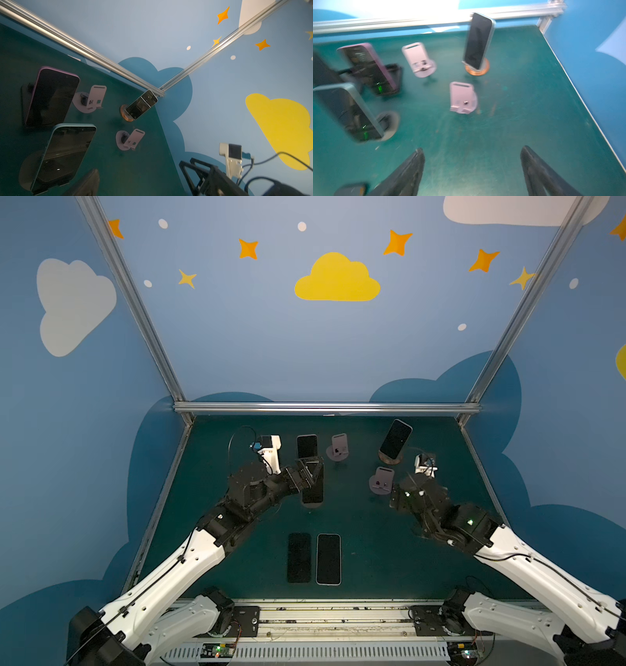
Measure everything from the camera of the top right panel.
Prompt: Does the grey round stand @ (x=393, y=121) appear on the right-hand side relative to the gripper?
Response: no

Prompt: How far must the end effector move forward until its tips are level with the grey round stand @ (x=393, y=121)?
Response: 20.2cm

